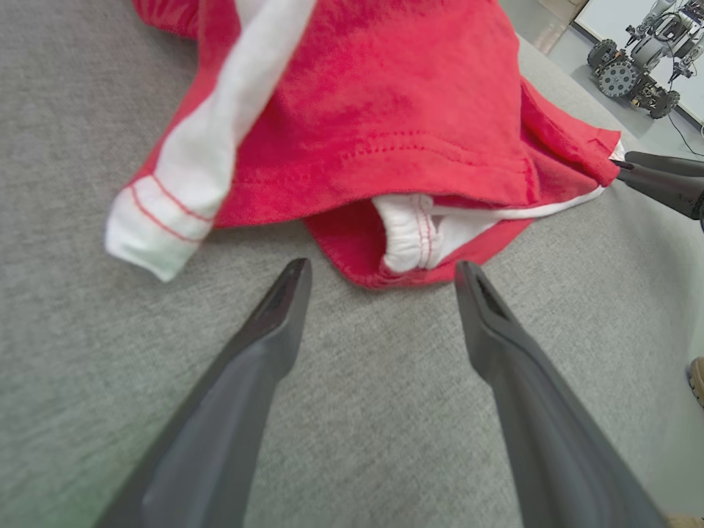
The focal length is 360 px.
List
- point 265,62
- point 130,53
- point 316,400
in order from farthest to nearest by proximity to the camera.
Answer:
point 130,53, point 316,400, point 265,62

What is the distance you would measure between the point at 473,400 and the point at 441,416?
0.049ft

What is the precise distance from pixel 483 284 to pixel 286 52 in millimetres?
72

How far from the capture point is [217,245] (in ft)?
0.330

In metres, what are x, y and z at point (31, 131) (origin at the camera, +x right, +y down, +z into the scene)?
(-0.086, -0.035, 0.095)

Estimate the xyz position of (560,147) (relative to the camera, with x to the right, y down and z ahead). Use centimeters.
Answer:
(11.8, -6.6, 19.2)

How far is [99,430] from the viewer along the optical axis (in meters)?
0.072

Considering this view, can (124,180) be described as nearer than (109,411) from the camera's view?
No

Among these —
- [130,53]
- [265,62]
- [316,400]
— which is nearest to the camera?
[265,62]

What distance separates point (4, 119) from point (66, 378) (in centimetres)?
7.4

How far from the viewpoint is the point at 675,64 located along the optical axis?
261.2 cm

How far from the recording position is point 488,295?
0.292ft

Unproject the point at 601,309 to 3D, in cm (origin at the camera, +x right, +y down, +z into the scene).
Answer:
(13.1, 2.4, 17.9)

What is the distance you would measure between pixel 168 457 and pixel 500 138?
125 millimetres

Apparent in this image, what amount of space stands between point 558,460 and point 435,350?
6.0 cm

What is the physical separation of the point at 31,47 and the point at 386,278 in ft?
0.435

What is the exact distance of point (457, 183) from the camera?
0.322 ft

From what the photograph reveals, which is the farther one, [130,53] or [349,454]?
[130,53]

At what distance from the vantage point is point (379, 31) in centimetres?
10.6

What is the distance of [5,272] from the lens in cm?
7.7

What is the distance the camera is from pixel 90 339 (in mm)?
78

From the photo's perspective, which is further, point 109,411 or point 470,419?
point 470,419

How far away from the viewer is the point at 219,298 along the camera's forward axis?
0.308 feet
